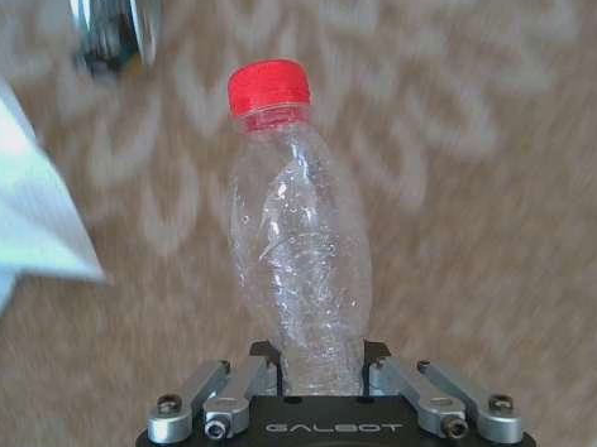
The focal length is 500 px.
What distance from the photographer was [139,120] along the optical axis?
0.281 meters

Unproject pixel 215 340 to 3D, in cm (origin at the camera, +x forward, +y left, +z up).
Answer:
(26.5, 4.5, -6.3)

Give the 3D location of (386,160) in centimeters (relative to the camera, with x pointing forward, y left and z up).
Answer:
(27.7, -4.9, 3.5)

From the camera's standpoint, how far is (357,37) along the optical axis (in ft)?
0.939

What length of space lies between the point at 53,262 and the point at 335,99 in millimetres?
173

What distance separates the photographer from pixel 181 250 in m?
0.272

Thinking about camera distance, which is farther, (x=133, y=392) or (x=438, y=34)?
(x=438, y=34)

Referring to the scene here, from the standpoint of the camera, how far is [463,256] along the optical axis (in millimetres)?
270

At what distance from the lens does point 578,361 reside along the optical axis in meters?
0.262

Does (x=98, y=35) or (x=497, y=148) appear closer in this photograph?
(x=98, y=35)

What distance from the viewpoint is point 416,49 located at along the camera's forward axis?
285 mm

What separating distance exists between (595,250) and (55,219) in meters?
0.291

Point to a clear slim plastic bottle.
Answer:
(299,250)

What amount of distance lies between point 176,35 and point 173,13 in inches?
0.55

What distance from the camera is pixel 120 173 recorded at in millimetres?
277

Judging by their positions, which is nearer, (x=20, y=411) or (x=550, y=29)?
(x=20, y=411)

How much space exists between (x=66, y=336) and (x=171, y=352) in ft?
0.192

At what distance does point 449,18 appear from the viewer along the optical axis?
0.943ft
